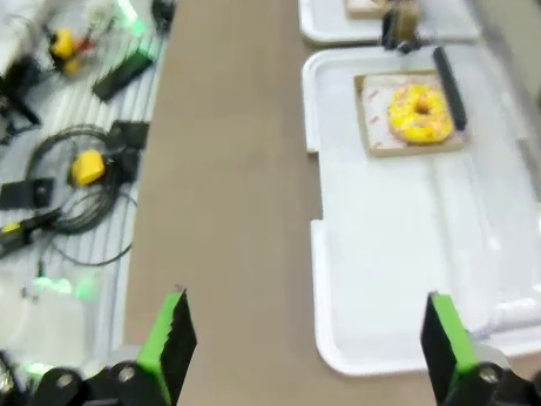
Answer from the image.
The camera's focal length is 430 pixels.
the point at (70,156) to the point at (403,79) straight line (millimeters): 651
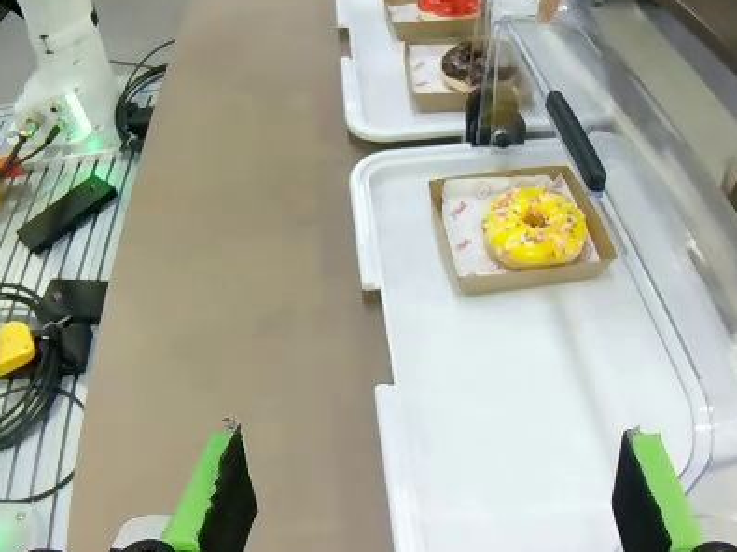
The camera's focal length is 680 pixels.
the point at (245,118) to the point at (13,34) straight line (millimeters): 3126
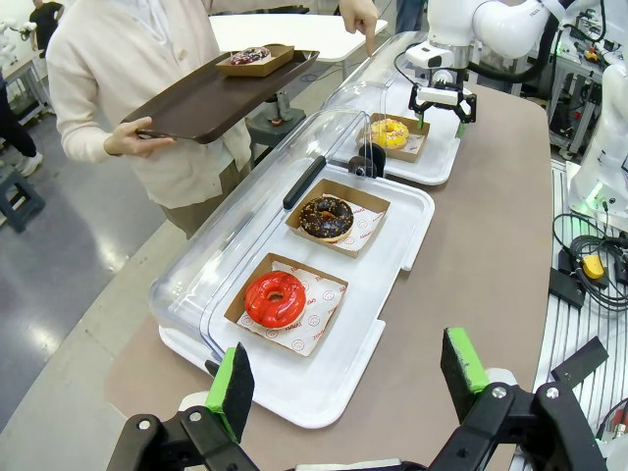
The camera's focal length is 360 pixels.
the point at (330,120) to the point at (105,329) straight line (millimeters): 1413
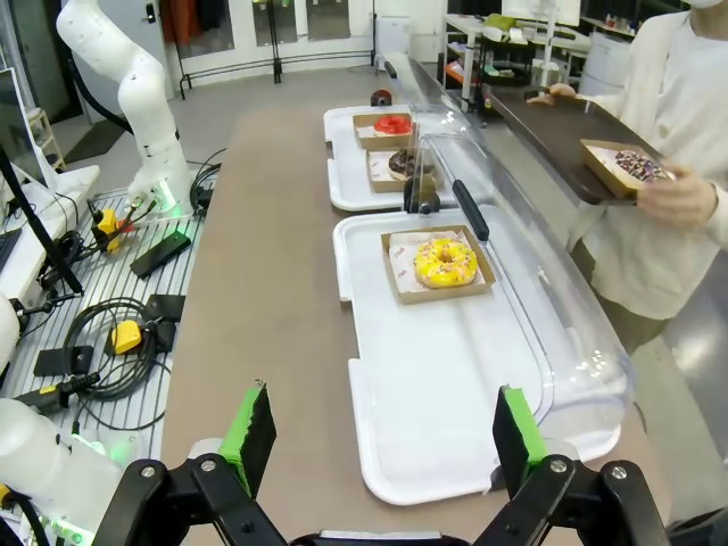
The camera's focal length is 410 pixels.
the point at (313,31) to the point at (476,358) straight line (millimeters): 4150
